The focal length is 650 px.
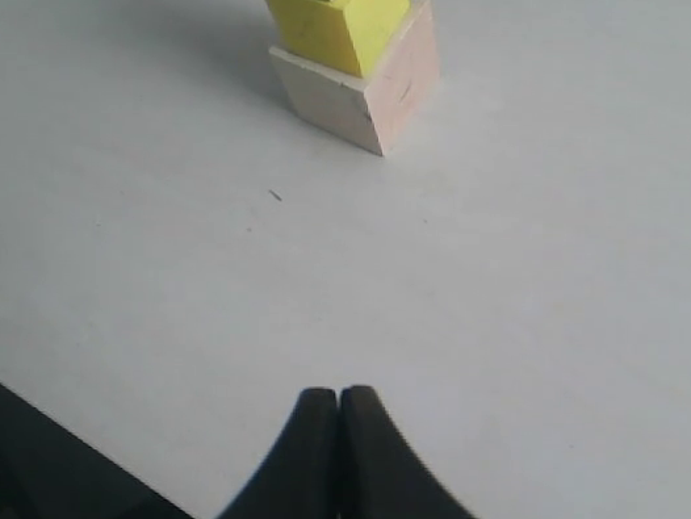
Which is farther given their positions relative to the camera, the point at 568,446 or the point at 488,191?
the point at 488,191

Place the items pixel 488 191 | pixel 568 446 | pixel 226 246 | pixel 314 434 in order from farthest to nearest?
pixel 226 246 > pixel 488 191 > pixel 568 446 > pixel 314 434

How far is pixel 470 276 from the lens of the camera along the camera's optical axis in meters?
0.425

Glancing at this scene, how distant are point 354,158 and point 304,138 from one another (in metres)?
0.045

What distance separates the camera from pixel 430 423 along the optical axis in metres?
0.396

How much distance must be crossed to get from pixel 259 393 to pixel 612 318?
226mm

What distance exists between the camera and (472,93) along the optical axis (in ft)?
1.565

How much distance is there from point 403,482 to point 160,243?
1.420ft

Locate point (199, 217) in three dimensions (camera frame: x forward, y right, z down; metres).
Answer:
(0.490, -0.111, -0.032)

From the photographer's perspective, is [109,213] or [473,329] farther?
[109,213]

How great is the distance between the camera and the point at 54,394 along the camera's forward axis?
46.1 centimetres

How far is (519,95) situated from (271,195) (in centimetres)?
19.4

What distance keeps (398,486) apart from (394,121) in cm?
39.8

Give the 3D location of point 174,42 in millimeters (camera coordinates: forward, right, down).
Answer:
(563, -149, -189)

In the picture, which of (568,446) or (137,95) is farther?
(137,95)

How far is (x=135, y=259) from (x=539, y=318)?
293mm

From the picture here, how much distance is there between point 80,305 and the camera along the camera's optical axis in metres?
0.484

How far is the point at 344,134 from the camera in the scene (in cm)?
47.8

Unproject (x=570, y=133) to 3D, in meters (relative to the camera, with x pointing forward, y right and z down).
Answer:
(0.448, 0.154, -0.086)

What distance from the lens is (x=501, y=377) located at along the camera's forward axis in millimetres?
397

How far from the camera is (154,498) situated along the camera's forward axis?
450 millimetres

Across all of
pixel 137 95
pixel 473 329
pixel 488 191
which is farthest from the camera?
pixel 137 95

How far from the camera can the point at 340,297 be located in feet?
1.442
